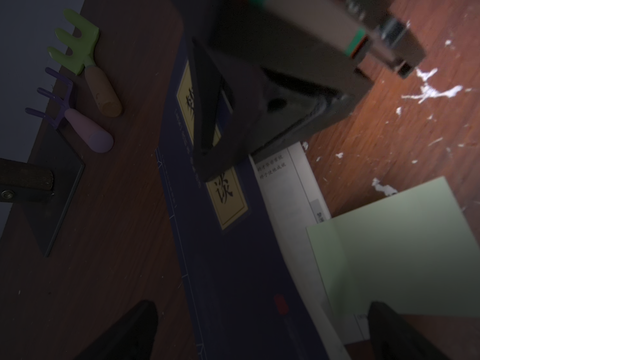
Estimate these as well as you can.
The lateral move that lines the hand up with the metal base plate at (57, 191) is 30.5 cm left.
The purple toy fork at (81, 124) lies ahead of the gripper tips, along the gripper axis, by 20.2 cm.
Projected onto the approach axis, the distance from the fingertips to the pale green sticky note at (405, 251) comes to 2.6 cm.
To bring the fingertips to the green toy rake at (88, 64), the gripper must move 24.4 cm left, 8.5 cm up and 27.6 cm forward.
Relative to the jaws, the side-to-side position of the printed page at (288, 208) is 1.8 cm right.
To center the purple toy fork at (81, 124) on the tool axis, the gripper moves 22.2 cm left and 2.3 cm up.
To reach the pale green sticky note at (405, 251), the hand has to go right.
